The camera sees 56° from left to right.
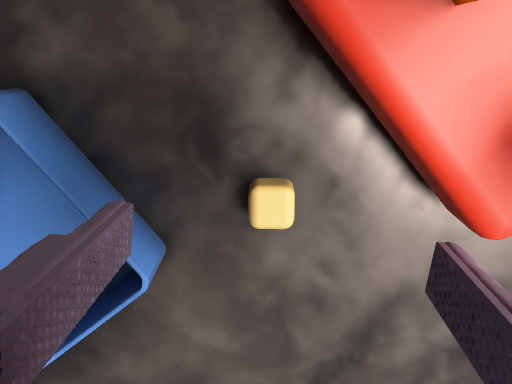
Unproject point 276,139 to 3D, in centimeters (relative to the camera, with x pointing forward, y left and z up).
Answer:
(27.9, -1.2, 3.1)

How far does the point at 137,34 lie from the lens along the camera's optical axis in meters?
0.264

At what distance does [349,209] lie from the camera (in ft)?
0.953

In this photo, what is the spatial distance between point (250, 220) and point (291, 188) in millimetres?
29

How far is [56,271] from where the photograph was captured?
13.6 cm

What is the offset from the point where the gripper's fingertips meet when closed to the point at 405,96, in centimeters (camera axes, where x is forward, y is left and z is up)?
(0.5, -5.5, 6.6)

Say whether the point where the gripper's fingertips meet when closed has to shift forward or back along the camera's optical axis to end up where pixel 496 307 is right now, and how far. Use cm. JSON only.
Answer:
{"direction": "back", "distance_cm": 5.9}

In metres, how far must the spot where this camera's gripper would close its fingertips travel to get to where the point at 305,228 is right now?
0.090

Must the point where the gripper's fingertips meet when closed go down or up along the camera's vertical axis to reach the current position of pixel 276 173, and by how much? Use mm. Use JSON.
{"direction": "up", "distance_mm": 35}

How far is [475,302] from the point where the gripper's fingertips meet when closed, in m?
0.079

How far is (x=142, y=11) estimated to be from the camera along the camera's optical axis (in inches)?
10.27

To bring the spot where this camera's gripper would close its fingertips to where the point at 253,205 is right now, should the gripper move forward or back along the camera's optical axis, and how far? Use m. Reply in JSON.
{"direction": "forward", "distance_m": 0.058}

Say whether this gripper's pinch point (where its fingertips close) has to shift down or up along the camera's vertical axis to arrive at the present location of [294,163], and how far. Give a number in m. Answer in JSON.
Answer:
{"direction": "up", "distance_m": 0.041}

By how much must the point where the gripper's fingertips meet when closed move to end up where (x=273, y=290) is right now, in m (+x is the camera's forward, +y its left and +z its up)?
(0.100, -0.001, -0.039)

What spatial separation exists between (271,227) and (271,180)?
27mm

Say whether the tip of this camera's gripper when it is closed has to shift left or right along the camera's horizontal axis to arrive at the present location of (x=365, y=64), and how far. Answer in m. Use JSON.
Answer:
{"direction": "right", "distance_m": 0.037}

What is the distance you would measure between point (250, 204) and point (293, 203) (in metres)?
0.024

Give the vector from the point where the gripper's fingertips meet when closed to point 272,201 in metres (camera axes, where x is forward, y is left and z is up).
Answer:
(0.056, 0.002, 0.019)

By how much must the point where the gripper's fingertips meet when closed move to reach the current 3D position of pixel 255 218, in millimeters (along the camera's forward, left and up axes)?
(60, 11, 9)

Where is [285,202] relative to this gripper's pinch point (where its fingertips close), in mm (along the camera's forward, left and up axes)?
(56, -6, 18)
